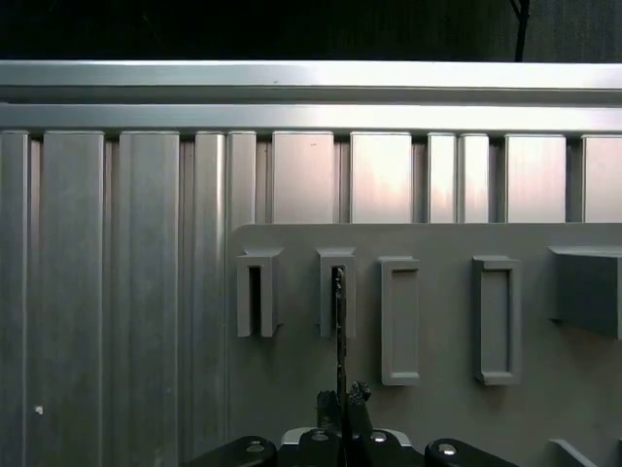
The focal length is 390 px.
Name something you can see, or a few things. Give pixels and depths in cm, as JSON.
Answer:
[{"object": "ribbed metal table", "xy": [118, 292], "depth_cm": 19.5}, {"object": "grey holder plate", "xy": [437, 418], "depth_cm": 19.0}, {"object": "slotted grey block", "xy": [338, 282], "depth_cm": 17.6}]

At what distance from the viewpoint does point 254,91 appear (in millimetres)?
194

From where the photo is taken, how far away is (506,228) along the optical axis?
0.19 m

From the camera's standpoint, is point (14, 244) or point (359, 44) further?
point (359, 44)

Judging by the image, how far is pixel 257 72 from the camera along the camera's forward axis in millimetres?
193

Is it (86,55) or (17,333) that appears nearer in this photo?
(17,333)

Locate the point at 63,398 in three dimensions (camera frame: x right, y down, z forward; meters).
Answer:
(-0.126, 0.082, 0.195)

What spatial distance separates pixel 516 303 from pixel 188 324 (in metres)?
0.16

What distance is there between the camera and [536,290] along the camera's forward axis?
0.621ft

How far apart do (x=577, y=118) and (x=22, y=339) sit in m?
0.30

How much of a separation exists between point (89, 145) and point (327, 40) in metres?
0.95

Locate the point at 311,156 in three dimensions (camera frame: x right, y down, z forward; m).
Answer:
(0.001, -0.042, 0.195)

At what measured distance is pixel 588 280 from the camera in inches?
6.54

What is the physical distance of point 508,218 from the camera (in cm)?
19.5

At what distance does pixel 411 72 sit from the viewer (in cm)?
19.2

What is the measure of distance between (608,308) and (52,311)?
256 millimetres

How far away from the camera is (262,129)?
195mm
